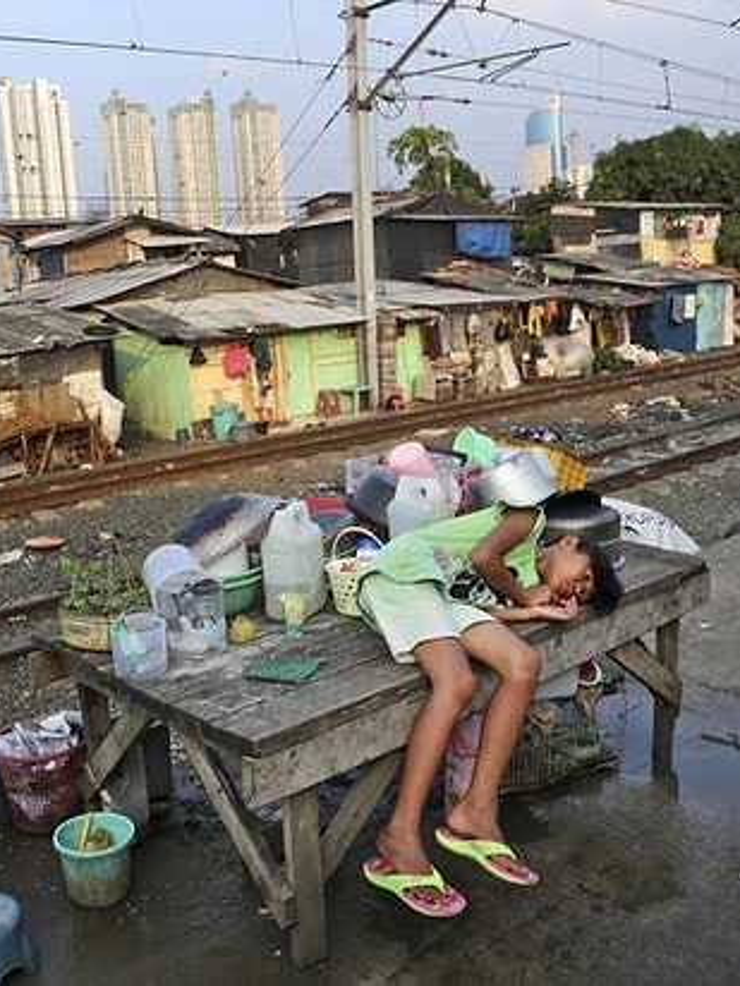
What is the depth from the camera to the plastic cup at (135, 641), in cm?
377.3
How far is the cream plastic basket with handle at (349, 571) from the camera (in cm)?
423.8
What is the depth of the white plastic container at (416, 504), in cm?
451.6
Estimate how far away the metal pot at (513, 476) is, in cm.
446.9
